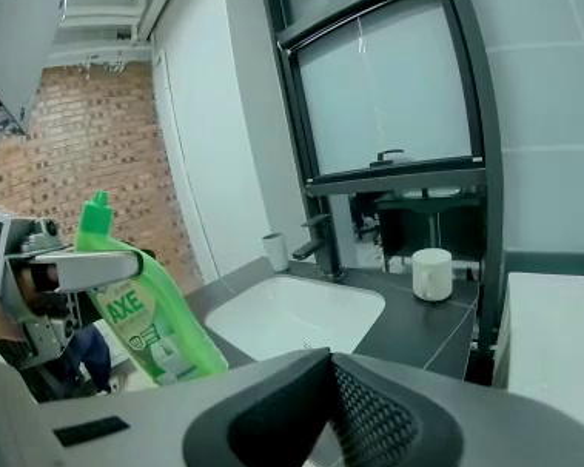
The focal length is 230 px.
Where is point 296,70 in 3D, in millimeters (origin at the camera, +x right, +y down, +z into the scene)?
(-3, -875, 1105)

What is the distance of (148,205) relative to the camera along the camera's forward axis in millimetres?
1905

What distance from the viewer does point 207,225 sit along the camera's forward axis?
1.725 m

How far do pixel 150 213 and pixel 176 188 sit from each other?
310mm

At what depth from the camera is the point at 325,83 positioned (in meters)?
1.046

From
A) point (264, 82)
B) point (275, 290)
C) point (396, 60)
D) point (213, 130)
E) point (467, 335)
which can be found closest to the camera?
point (467, 335)

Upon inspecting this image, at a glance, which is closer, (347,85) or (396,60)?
(396,60)

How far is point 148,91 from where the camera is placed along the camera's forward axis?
1.794m

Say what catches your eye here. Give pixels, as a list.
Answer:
- bottle [145,304]

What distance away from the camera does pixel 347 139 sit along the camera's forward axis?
42.30 inches

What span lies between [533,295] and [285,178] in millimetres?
1192

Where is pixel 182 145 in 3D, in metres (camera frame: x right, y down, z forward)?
(-0.829, -0.645, 1.647)

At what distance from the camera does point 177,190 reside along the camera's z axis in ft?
6.556

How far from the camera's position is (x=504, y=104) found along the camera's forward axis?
0.557 meters

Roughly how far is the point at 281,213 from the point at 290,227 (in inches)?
3.80

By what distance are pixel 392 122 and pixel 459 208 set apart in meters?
0.541

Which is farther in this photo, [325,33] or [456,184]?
[325,33]

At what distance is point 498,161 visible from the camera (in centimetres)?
59.3
